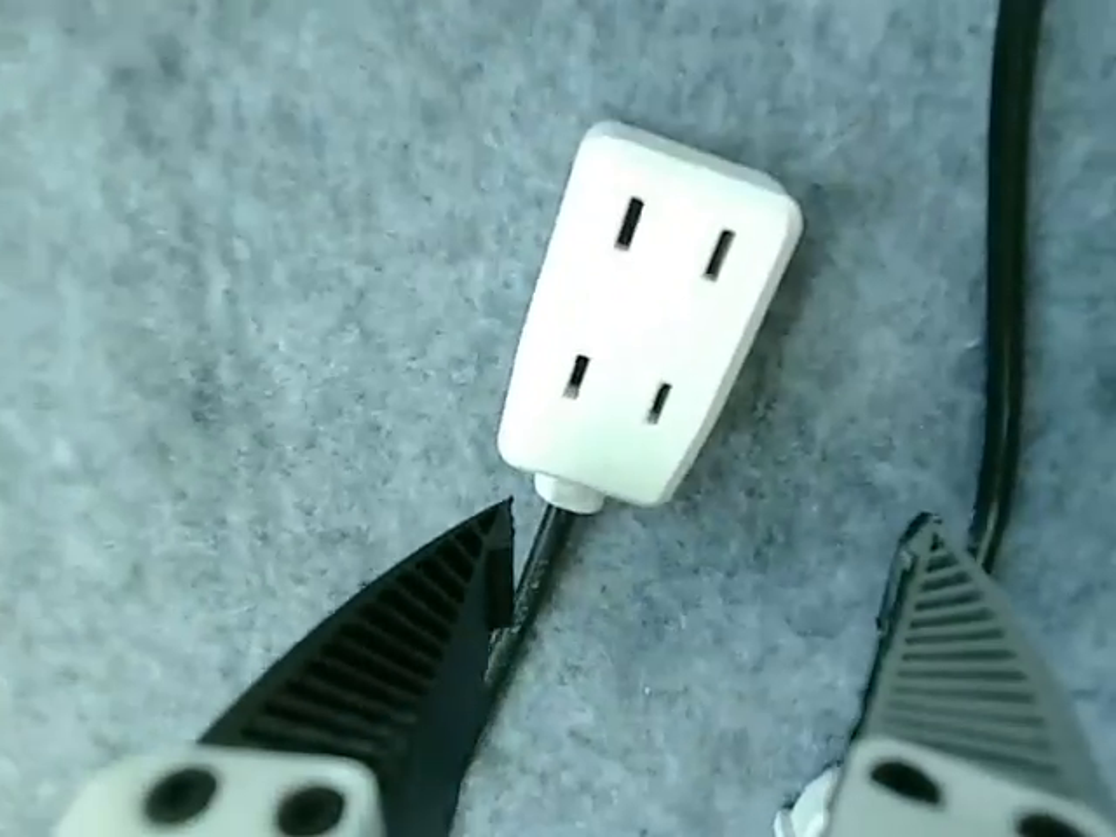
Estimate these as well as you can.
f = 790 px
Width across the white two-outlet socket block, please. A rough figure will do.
31 mm.

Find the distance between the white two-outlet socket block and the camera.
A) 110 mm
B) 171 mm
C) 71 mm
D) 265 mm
A) 110 mm

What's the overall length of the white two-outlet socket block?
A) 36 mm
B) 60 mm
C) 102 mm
B) 60 mm

